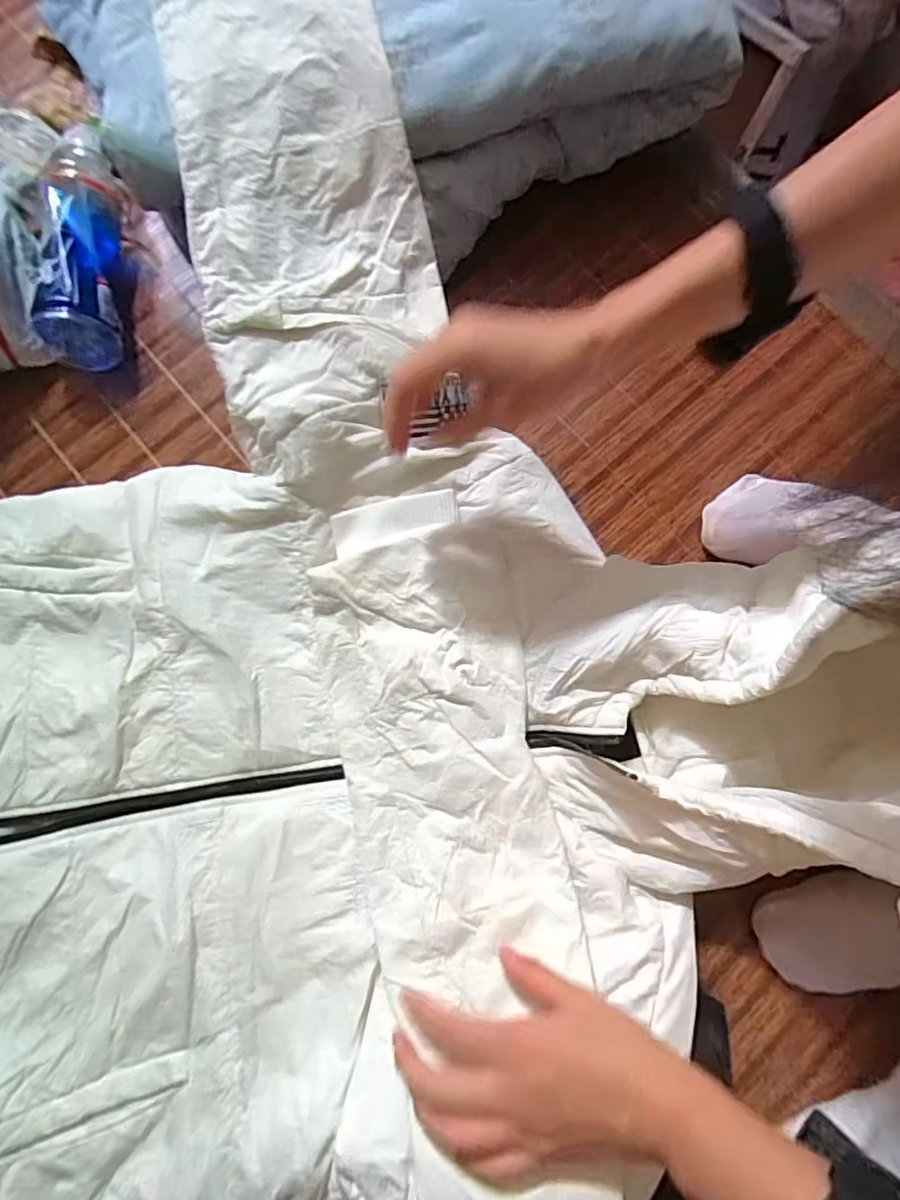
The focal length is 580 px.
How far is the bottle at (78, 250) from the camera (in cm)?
54.3
